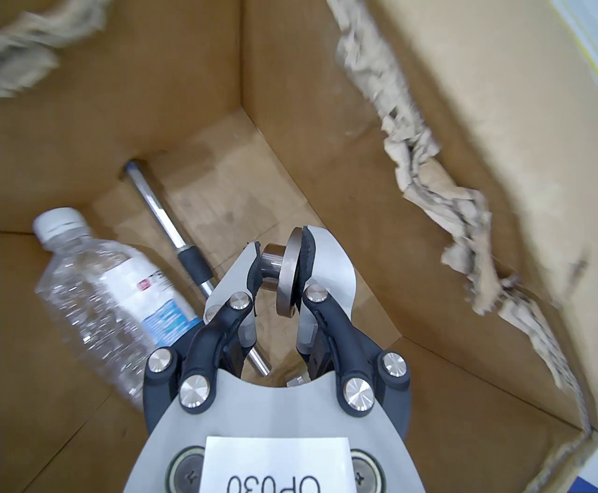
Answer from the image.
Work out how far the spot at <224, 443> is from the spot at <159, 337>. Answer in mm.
132mm
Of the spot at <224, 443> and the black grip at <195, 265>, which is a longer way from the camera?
That would be the black grip at <195, 265>.
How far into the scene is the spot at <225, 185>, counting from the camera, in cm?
The depth is 23.0cm.
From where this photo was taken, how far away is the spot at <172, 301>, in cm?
It's 18.3cm away.
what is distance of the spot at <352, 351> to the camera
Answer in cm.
Roughly 7.4cm.
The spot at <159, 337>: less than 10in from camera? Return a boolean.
True
